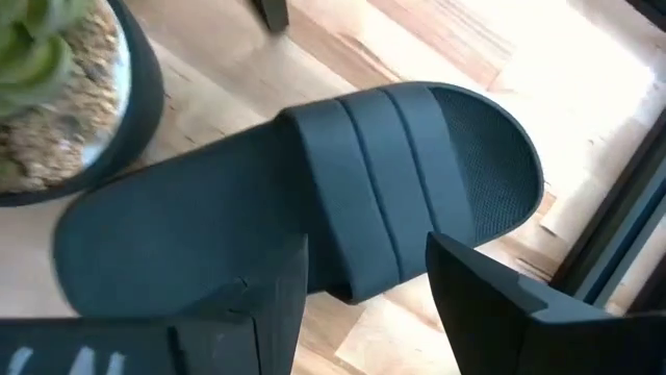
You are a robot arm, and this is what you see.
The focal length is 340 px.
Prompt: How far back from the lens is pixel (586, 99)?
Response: about 20.8cm

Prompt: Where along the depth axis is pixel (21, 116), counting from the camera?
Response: about 12.1cm

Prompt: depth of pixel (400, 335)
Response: about 20.5cm

